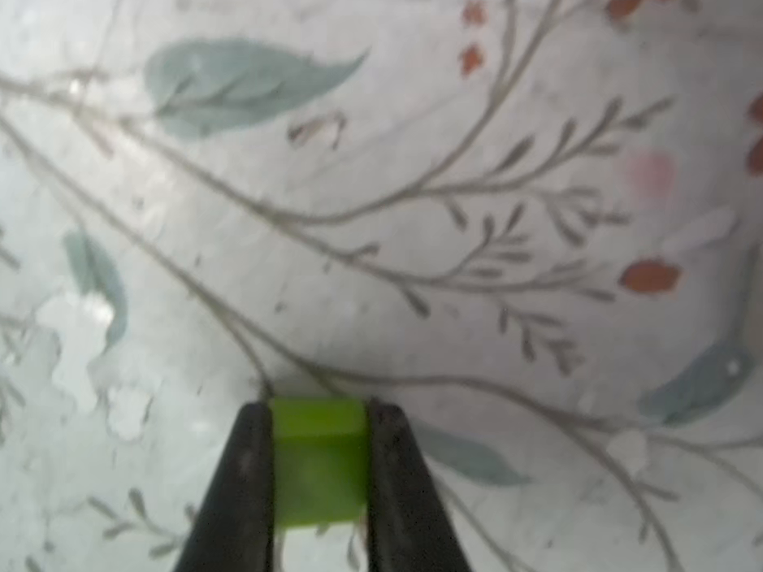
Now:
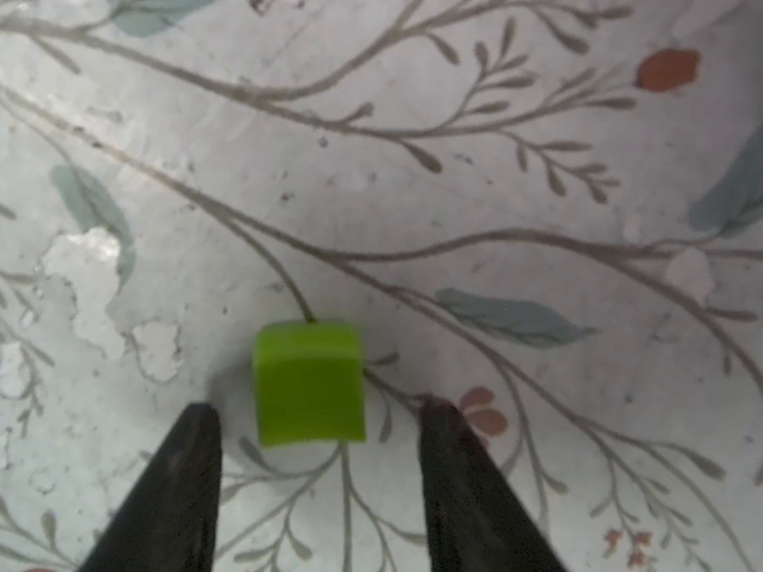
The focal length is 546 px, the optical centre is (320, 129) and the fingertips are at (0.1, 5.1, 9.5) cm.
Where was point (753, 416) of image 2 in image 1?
out of view
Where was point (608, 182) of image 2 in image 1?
[575, 358]
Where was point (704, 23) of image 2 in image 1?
[690, 245]
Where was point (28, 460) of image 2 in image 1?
out of view
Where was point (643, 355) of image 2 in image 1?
[571, 510]
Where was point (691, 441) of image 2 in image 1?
out of view
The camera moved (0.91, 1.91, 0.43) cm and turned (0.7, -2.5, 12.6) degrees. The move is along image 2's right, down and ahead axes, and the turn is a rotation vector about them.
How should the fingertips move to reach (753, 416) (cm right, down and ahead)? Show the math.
Same point in image 1: out of view, so can't triangulate
Depth: about 10.2 cm
Right of the camera: about 8.1 cm
Down from the camera: about 5.0 cm
Offset = (right, down, depth) - fingertips = (8.1, 5.0, 10.2) - (0.1, 5.1, 9.5) = (8.0, -0.1, 0.7) cm
Between the fingers? no
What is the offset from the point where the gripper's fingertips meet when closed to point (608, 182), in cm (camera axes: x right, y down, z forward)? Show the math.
Same point in image 1: (575, 358)
Lens distortion: small, but non-square pixels can throw off triangulation
Depth: about 8.7 cm
Right of the camera = (x - centre x) * depth / focal length = (608 - 320) * 8.7 / 546 = 4.6 cm
Down from the camera = (y - centre y) * depth / focal length = (182 - 129) * 8.7 / 546 = 0.8 cm
Offset = (right, down, depth) - fingertips = (4.6, 0.8, 8.7) - (0.1, 5.1, 9.5) = (4.5, -4.3, -0.8) cm
Between the fingers? no
